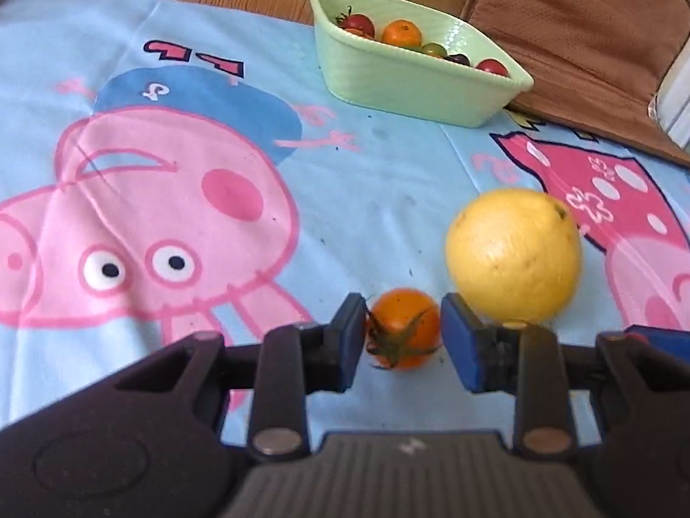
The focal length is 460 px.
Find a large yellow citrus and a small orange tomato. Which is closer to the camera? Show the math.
Large yellow citrus: at (514, 243), depth: about 18.8 cm
Small orange tomato: at (401, 32), depth: about 41.3 cm
Depths: 18.8 < 41.3
Closer to the camera: large yellow citrus
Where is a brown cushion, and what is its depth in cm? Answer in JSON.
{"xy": [575, 5], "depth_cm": 52.4}
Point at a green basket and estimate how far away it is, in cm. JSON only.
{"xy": [371, 74], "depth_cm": 30.1}
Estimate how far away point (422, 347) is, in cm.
14.6
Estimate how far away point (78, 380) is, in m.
0.115
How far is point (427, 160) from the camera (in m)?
0.300
